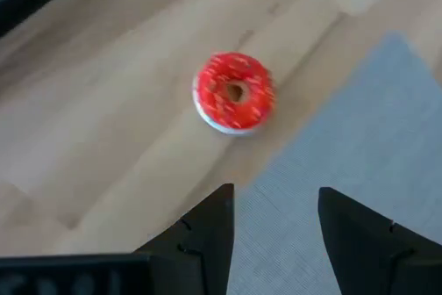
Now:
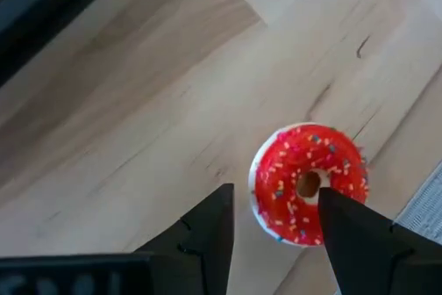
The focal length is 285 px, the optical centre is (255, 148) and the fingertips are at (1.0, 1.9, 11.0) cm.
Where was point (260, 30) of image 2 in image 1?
out of view
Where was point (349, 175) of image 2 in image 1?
[260, 84]
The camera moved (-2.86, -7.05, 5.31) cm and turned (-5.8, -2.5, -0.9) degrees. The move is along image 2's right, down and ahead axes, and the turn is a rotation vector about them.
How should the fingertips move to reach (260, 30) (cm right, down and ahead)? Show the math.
In image 1: out of view, so can't triangulate
Depth by eye ≈ 12.5 cm
Right of the camera = (x − centre x) × depth / focal length = (260 − 255) × 12.5 / 285 = 0.2 cm
Down from the camera = (y − centre y) × depth / focal length = (30 − 148) × 12.5 / 285 = -5.2 cm
Offset = (right, down, depth) − fingertips = (0.2, -5.2, 12.5) − (1.0, 1.9, 11.0) = (-0.8, -7.1, 1.5) cm
Between the fingers? no
